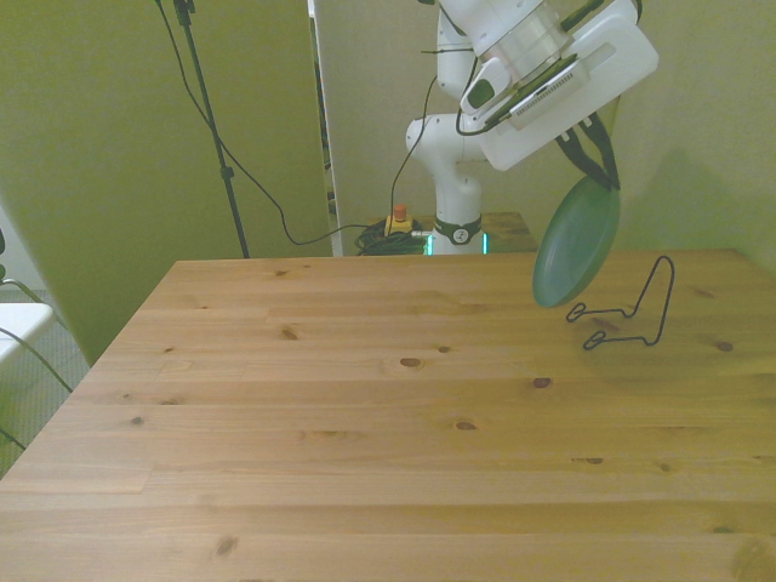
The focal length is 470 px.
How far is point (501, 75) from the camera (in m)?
0.497
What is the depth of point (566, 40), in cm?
47.9
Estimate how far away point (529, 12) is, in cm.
46.1
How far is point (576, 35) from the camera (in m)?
0.486
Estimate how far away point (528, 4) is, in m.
0.460
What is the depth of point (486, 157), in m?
0.569
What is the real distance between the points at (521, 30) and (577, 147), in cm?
14.7
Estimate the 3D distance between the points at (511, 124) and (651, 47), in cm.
15.0
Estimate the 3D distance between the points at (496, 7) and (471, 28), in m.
0.034
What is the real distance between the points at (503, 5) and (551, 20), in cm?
5.1
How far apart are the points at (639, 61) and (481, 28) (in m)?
0.161
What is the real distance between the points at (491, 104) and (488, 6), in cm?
9.9
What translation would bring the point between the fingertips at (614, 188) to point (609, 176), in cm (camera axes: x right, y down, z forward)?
-1.4, -1.1, -1.7
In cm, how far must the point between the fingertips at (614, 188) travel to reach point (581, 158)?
6.0
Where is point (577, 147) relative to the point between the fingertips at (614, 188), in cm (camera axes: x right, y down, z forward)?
-5.4, -4.2, -2.5
